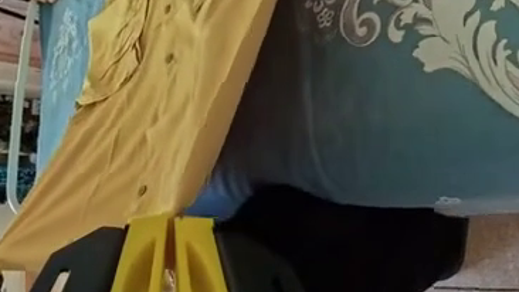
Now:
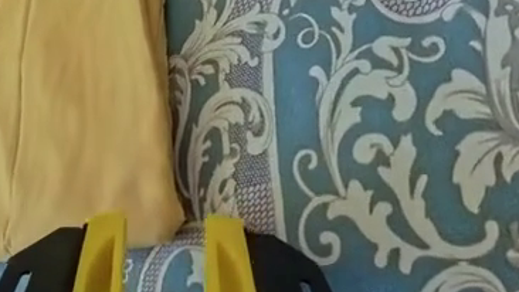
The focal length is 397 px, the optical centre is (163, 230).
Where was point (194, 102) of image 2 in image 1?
out of view
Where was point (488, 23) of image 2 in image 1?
out of view
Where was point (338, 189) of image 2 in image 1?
out of view
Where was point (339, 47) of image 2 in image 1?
out of view
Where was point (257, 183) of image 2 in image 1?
out of view
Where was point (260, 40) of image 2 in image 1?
out of view
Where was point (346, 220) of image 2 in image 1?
out of view
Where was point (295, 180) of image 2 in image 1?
out of view
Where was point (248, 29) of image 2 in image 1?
out of view
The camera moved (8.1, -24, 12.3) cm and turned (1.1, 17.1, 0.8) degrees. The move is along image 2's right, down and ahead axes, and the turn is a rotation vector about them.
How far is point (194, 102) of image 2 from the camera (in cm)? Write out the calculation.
In image 1: out of view, so can't triangulate
Depth by eye ≈ 24.0 cm
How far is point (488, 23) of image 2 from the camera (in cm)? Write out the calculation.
In image 1: out of view, so can't triangulate
Depth by eye ≈ 12.5 cm
